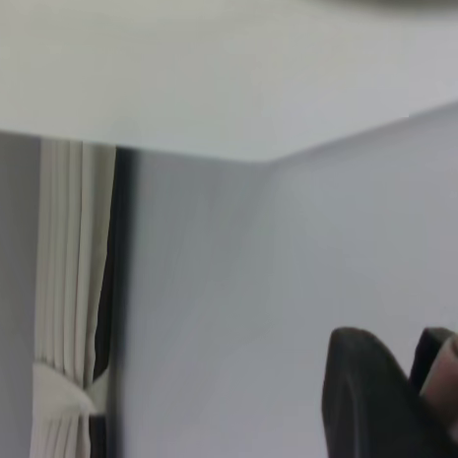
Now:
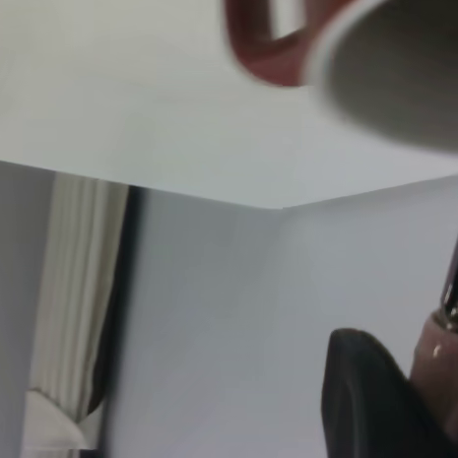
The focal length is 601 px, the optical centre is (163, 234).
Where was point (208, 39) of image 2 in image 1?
out of view
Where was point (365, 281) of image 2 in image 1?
[351, 220]
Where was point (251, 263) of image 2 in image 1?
[242, 217]
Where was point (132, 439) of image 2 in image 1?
[138, 401]
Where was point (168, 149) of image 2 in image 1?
[147, 99]
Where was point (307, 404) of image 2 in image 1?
[302, 346]
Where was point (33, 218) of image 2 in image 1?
[27, 194]
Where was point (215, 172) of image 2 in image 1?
[196, 123]
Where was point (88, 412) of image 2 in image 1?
[94, 378]
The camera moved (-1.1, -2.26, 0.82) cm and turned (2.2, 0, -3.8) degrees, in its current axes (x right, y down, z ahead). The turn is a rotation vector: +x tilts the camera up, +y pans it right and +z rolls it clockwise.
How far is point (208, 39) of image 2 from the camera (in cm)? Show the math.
Same point in image 1: out of view, so can't triangulate
Estimated depth ~ 29.1 cm
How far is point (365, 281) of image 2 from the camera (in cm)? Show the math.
Same point in image 1: (351, 220)
Lens distortion: small
Without the rotation = (351, 220) rotated by (-2.2, 0, 3.8) degrees = (351, 256)
Parallax in y = 256 - 281 = -25 px
Pixels from centre = 256 - 234 = 22 px
Depth = (focal length * move down - pixels from centre * move ahead) / parallax = (601 * (-2.26) - 22 * 0.82) / (-25) = (-1358.26 - 18.04) / (-25) = -1376.3 / (-25) = 55.1 cm
